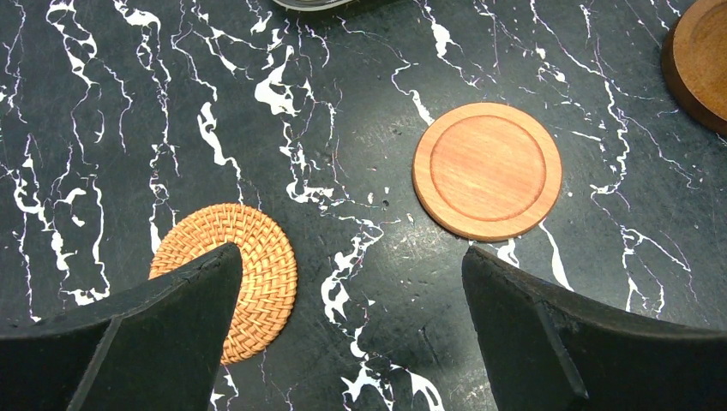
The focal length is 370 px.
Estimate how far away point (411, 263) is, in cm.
22.5
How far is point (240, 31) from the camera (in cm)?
28.3
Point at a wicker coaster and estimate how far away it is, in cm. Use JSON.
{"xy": [223, 223], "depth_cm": 23.8}
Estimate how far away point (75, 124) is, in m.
0.278
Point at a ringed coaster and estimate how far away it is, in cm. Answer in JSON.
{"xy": [488, 169], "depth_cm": 22.8}
